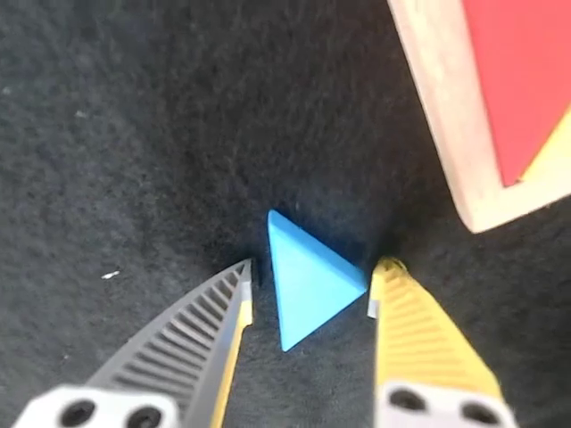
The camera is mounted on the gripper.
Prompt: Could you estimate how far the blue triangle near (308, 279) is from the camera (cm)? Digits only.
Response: 12.1

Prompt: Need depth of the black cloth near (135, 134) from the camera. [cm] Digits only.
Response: 10.2

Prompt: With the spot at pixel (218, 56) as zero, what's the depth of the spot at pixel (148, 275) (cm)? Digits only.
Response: 2.9

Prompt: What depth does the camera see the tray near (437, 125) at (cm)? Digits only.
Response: 9.8

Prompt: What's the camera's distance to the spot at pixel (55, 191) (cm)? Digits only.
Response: 10.8

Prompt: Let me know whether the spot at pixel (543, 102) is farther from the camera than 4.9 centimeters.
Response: yes

